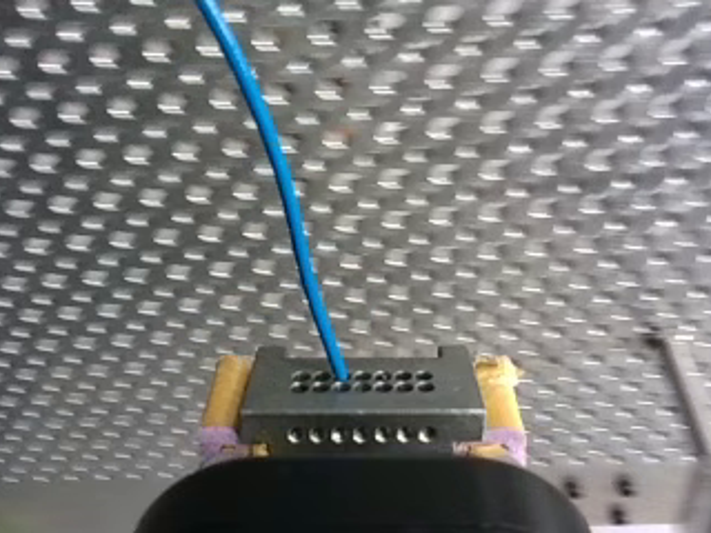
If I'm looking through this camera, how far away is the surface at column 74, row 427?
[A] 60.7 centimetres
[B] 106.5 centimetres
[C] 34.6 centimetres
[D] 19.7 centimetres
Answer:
[C]
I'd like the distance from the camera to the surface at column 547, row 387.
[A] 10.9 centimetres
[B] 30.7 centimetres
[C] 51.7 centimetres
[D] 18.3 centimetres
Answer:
[B]
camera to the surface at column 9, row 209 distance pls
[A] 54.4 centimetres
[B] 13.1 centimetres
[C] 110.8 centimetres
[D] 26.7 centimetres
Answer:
[D]
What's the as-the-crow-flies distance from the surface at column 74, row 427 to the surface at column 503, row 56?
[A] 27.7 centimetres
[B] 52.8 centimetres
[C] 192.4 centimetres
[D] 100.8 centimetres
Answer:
[A]
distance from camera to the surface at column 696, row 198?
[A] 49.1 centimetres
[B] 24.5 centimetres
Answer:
[B]
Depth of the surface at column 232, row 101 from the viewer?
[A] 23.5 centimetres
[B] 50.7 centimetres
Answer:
[A]
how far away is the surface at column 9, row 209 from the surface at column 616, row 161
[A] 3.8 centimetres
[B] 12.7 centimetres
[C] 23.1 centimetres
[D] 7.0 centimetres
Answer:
[C]
